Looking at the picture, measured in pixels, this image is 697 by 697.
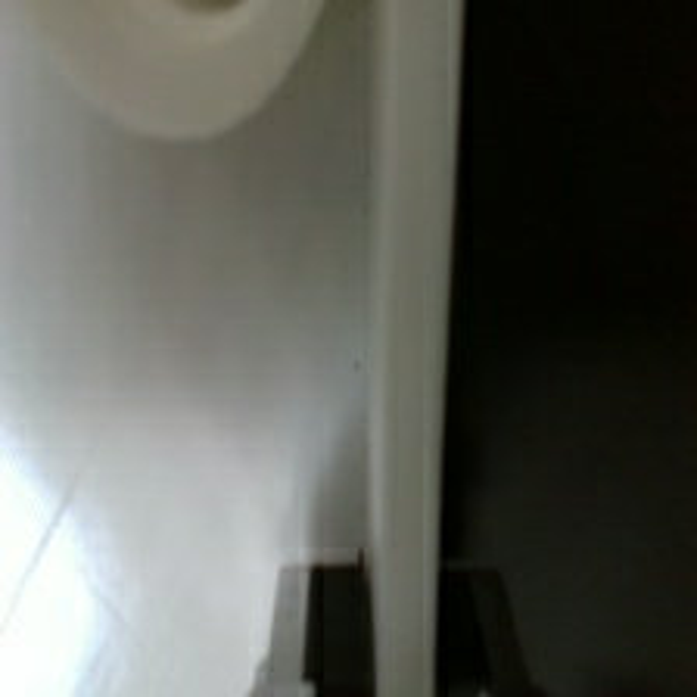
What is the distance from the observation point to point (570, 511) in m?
0.10
